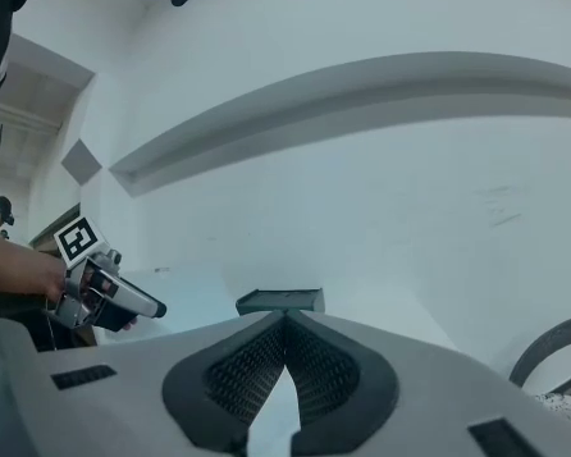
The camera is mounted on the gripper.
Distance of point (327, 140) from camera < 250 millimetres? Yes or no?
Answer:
No
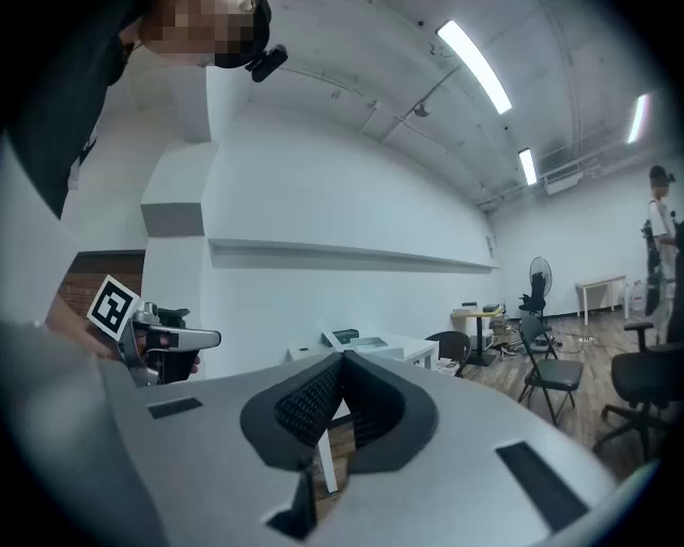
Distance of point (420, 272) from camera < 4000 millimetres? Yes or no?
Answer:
Yes
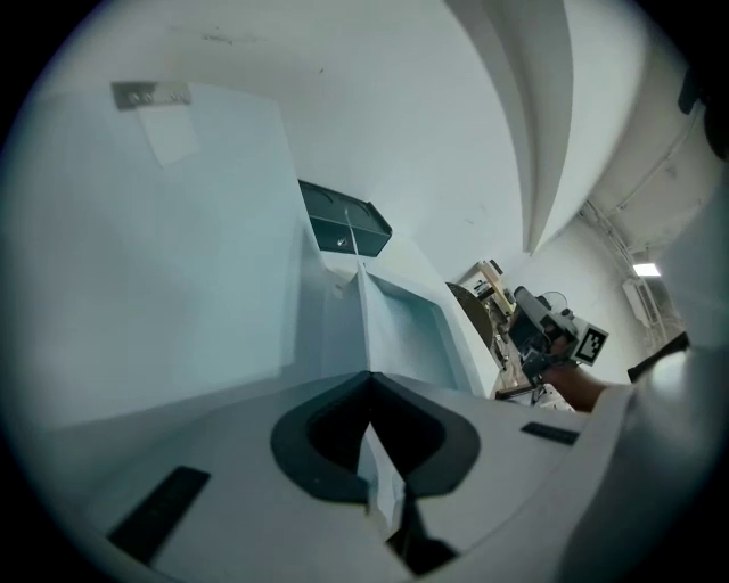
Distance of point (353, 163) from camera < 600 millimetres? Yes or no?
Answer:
Yes
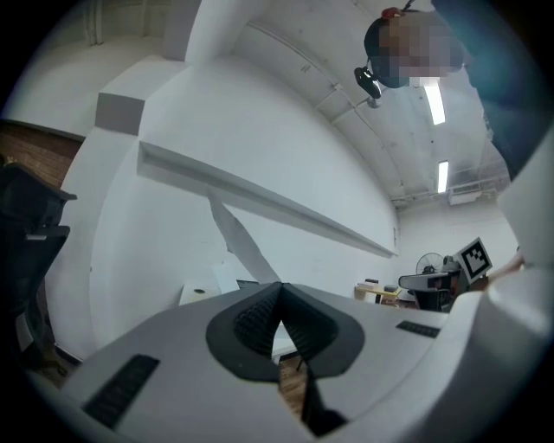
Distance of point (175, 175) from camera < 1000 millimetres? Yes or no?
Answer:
Yes
